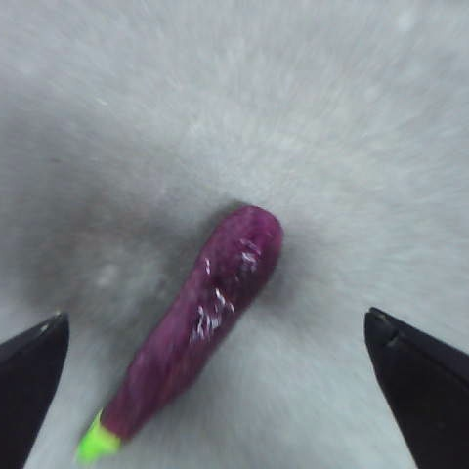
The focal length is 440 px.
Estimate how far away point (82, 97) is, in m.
0.327
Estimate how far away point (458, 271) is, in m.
0.249
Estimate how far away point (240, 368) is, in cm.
26.8
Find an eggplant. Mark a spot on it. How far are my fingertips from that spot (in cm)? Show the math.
Where the fingertips would meet: at (218, 325), depth ≈ 13.3 cm
Eggplant: at (206, 317), depth ≈ 24.1 cm
Forward = object depth - fingertip depth = 24.1 - 13.3 = 10.8 cm
Right of the fingertips ≈ -0.6 cm
Down from the fingertips ≈ 1.8 cm
Total distance = sqrt(forward^2 + right^2 + down^2) = sqrt(10.8^2 + (-0.6)^2 + 1.8^2) = 11.0 cm
